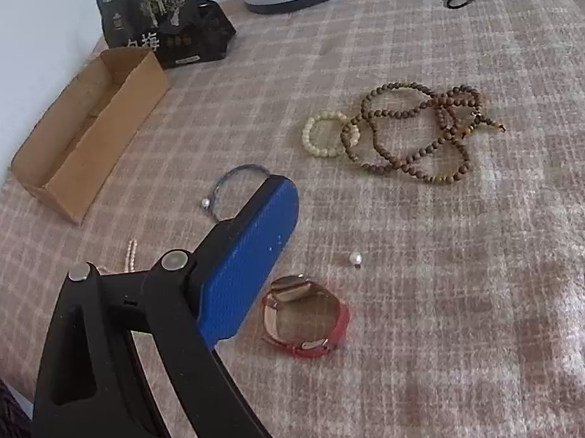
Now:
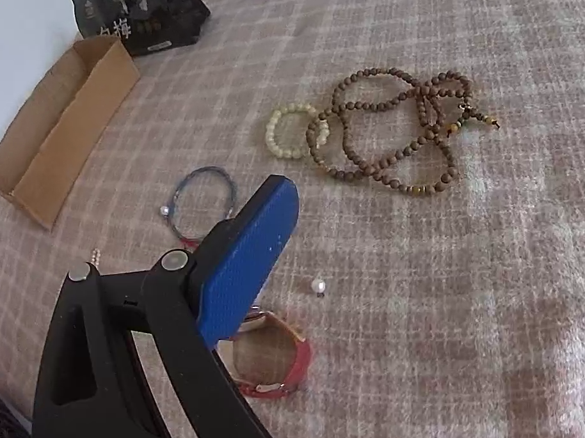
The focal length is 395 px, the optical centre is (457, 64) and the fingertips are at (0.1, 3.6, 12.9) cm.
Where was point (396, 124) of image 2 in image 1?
[418, 128]
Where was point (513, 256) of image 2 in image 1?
[519, 229]
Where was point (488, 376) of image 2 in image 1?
[501, 326]
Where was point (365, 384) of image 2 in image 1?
[397, 339]
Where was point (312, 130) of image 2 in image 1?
[345, 132]
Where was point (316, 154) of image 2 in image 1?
[350, 152]
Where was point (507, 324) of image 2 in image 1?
[516, 282]
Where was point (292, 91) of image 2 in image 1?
[324, 101]
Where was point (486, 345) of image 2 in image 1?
[500, 299]
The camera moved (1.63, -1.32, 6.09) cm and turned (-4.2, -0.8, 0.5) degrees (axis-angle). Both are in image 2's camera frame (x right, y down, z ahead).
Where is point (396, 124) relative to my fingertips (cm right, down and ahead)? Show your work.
Same point in image 1: (418, 128)
Lens distortion: small
Corrected for the turn = (418, 128) rotated by (4.2, 0.8, -0.5) degrees = (424, 99)
Shift in x = 424 - 396 = 28 px
Pixels from centre = 424 - 457 = -33 px
Depth = (focal length × move right - pixels from centre × move ahead) / shift = (395 × 1.63 - (-33) × 6.09) / 28 = (643.85 - (-200.97)) / 28 = 844.82 / 28 = 30.2 cm
Right of the camera ≈ -4.8 cm
Down from the camera ≈ 4.7 cm
Offset = (right, down, depth) - fingertips = (-4.8, 4.7, 30.2) - (0.1, 3.6, 12.9) = (-4.9, 1.1, 17.3) cm
If I closed now, would that point be between the fingertips? no
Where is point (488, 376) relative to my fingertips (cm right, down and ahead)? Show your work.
Same point in image 1: (501, 326)
Lens distortion: too large to triangulate
Depth ≈ 15.6 cm
Right of the camera ≈ 1.6 cm
Down from the camera ≈ 16.1 cm
Offset = (right, down, depth) - fingertips = (1.6, 16.1, 15.6) - (0.1, 3.6, 12.9) = (1.5, 12.5, 2.7) cm
If I closed now, would that point be between the fingertips? no
